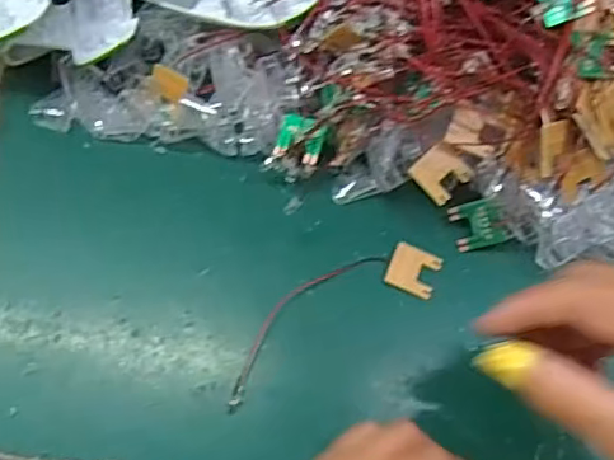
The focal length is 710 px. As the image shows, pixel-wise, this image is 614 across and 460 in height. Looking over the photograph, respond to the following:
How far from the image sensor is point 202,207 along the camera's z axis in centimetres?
40.6

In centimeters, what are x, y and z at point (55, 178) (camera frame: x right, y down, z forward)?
(-14.7, -3.0, 40.8)

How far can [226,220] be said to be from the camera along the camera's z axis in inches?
15.89

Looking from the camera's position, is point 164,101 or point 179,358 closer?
point 179,358

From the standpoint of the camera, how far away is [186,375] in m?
0.370

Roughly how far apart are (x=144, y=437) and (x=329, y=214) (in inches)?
6.16

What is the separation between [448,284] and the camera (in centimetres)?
38.9

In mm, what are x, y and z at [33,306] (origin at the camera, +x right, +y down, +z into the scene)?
(-150, 42, 381)

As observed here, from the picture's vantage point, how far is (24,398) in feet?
1.189

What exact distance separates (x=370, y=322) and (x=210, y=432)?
0.103m

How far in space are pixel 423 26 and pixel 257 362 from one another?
189 mm

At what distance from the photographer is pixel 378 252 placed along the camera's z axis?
39.4 cm

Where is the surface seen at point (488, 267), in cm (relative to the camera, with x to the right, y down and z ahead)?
(9.8, 2.0, 38.9)

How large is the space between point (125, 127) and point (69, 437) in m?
0.176

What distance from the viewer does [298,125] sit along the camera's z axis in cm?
39.8

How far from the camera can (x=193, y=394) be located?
0.367 metres

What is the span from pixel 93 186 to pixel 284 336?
0.465ft

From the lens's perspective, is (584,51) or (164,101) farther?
(164,101)

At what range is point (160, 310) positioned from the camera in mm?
382

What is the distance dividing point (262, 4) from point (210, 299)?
0.538 ft
